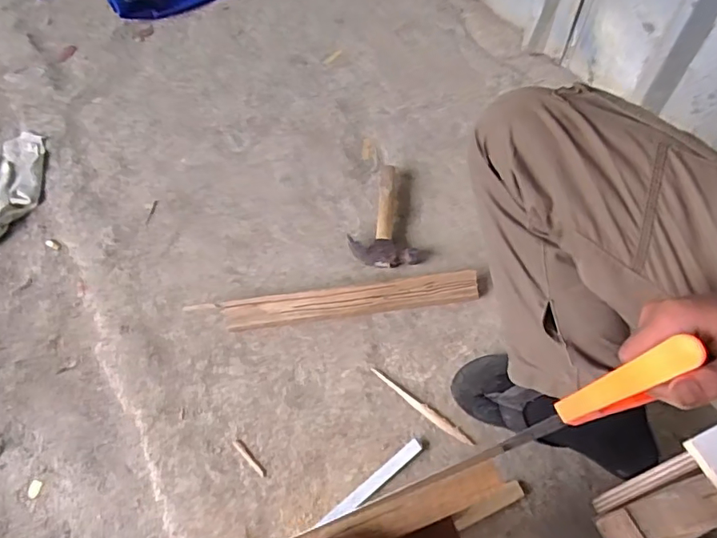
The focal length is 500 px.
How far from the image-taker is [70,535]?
696 millimetres

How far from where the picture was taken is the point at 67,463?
743mm

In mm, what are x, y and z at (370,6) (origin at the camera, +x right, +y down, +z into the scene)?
(29, -662, 1251)

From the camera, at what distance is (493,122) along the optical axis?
48.1 centimetres

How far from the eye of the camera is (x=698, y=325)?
0.34 meters

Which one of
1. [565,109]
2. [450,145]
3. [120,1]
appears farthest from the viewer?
[120,1]

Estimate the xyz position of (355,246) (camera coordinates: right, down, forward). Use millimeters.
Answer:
(-5, -41, 883)

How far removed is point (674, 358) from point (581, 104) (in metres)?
0.25

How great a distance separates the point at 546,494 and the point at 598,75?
82.3 cm

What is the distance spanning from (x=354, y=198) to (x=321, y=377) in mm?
358

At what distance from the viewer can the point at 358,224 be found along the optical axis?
93.4cm

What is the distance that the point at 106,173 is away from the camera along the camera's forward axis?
1002mm

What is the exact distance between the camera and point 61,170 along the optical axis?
1.01 m

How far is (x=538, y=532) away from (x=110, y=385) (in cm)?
66.9

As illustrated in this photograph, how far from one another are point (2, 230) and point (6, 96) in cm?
37.7

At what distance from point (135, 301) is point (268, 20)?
2.516ft

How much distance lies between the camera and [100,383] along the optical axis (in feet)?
2.63

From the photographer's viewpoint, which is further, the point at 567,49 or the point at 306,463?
the point at 567,49

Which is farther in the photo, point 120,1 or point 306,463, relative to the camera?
point 120,1

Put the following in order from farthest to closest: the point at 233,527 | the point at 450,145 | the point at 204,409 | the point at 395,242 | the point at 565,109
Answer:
the point at 450,145 → the point at 395,242 → the point at 204,409 → the point at 233,527 → the point at 565,109

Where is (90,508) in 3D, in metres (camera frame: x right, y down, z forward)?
(-0.383, 0.343, 0.711)

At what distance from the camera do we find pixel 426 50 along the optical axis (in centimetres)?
119.5

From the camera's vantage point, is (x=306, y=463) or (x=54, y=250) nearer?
(x=306, y=463)
